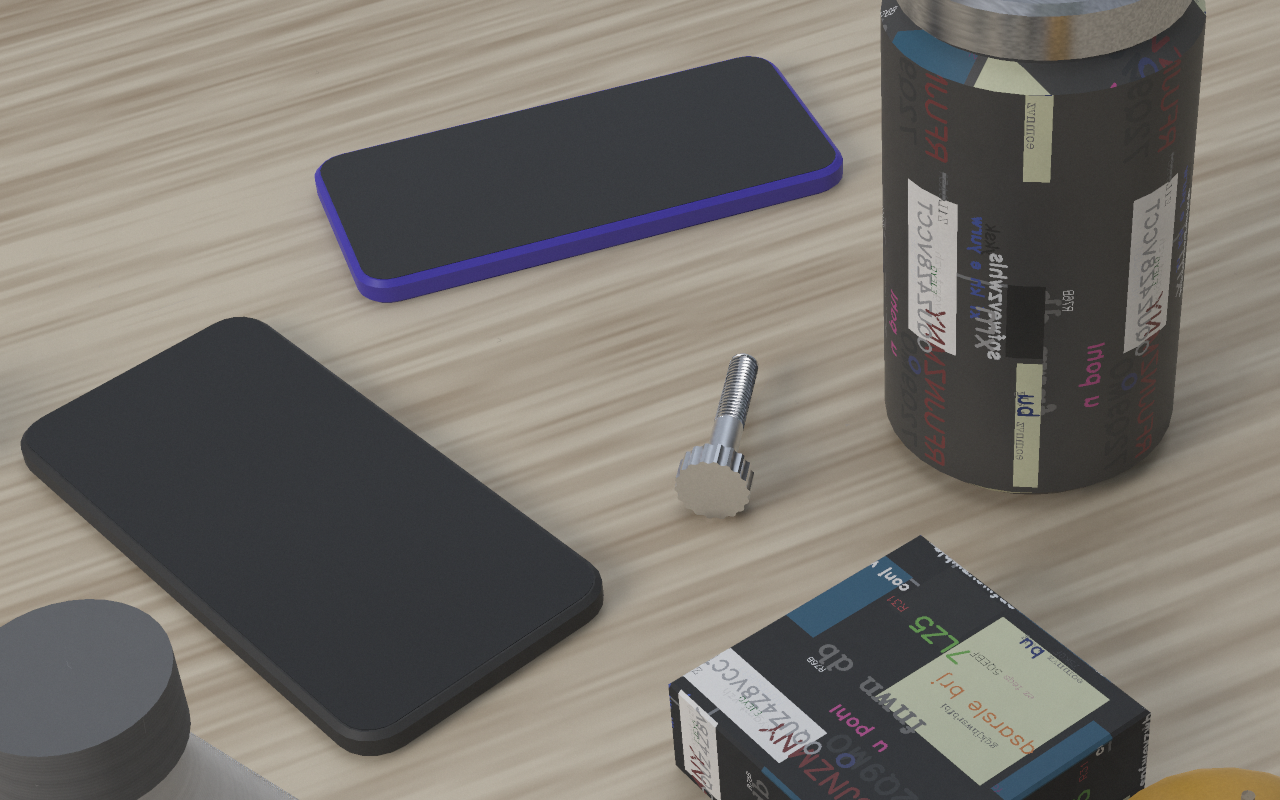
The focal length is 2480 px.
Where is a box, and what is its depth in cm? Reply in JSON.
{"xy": [906, 700], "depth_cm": 53.4}
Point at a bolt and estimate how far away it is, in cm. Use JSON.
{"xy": [719, 461], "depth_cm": 61.3}
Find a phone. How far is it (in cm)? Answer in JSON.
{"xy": [313, 532], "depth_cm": 61.9}
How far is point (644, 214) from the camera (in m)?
0.71
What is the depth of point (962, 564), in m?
0.60
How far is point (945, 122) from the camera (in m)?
0.56
